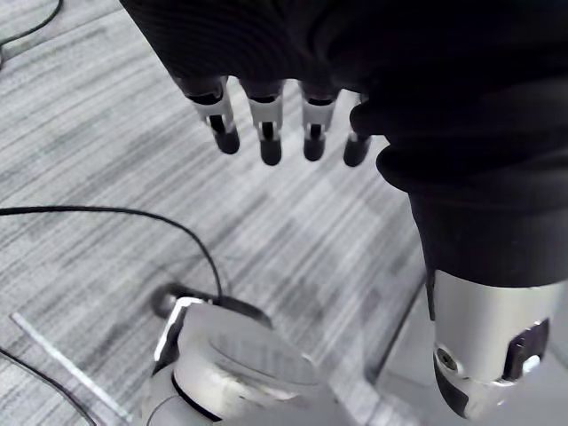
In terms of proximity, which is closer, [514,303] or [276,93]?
[514,303]

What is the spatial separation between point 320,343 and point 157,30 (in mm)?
508

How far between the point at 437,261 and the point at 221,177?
1.592ft

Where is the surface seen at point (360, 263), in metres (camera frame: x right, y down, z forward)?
(0.146, 0.085, 0.562)

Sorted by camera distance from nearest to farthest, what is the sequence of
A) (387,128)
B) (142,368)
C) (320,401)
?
(387,128) → (320,401) → (142,368)

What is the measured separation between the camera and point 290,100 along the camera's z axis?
2.014 feet

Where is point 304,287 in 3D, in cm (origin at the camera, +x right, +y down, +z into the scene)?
(2.6, 12.3, 50.8)

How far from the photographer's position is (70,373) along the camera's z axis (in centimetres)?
36.9

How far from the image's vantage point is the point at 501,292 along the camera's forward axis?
0.07m

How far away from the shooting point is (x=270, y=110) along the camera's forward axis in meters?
0.14

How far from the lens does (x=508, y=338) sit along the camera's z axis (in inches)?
3.22

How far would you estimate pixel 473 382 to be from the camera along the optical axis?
0.371 feet

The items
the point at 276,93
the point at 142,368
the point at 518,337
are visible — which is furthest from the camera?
the point at 142,368

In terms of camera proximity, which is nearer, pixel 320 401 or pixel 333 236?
pixel 320 401

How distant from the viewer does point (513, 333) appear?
8.0cm

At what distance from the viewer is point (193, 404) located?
169mm

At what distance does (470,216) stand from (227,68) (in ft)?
0.25

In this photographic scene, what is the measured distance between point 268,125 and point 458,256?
121 mm

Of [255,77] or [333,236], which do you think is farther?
[333,236]

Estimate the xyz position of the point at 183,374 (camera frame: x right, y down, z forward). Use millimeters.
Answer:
(-69, 98, 175)

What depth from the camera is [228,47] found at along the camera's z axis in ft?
0.23

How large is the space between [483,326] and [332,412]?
14.8cm

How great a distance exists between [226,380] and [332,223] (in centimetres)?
42.8
